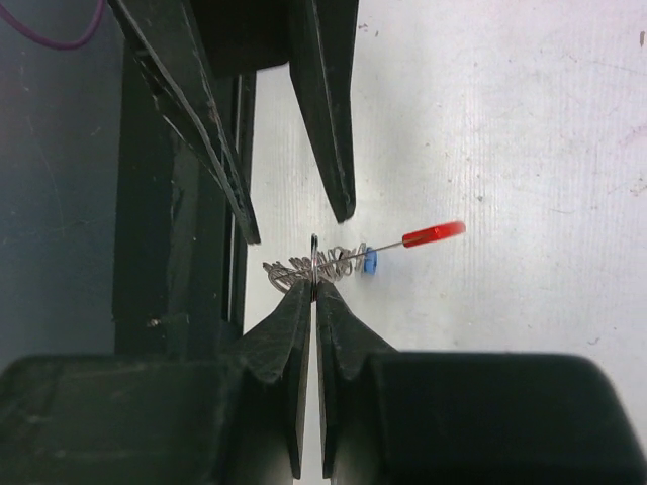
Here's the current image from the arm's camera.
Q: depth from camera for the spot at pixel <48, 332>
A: Close to 46.2cm.
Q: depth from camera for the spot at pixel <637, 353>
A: Close to 32.8cm.
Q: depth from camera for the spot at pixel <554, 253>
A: Close to 34.4cm.
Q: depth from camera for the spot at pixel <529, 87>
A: Close to 35.1cm.
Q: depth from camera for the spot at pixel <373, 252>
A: Close to 37.8cm.
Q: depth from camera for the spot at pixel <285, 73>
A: Close to 40.4cm.
